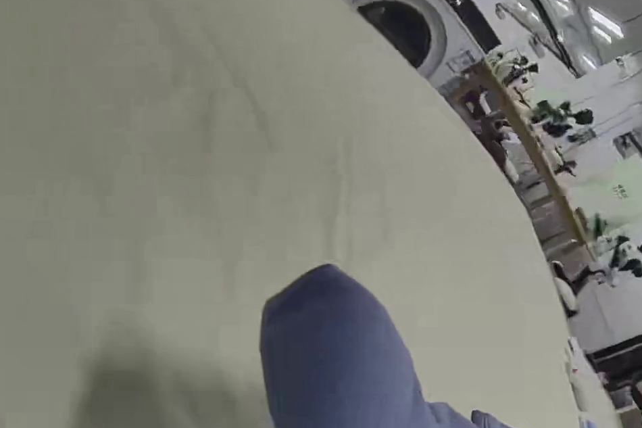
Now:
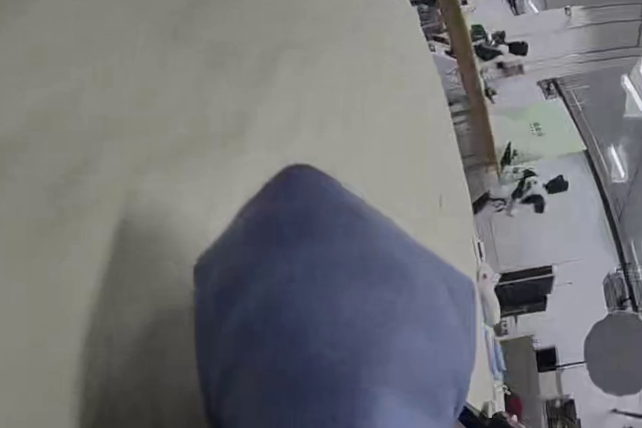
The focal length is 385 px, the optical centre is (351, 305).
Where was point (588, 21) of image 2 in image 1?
[641, 67]
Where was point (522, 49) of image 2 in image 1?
[587, 117]
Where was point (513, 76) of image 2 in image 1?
[588, 142]
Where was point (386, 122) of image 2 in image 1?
[476, 304]
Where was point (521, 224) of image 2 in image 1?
[624, 291]
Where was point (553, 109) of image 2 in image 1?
[632, 165]
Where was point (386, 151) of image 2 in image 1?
[478, 326]
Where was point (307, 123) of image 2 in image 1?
[436, 348]
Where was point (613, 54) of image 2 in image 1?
out of view
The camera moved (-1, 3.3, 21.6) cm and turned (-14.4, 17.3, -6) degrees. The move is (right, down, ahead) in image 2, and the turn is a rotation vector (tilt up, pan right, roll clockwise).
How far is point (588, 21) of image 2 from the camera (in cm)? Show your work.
Match in image 1: (641, 67)
Lens distortion: too large to triangulate
Estimated depth ≈ 452.6 cm
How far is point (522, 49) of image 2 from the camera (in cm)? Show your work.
Match in image 1: (587, 117)
Lens distortion: too large to triangulate
Estimated depth ≈ 349.0 cm
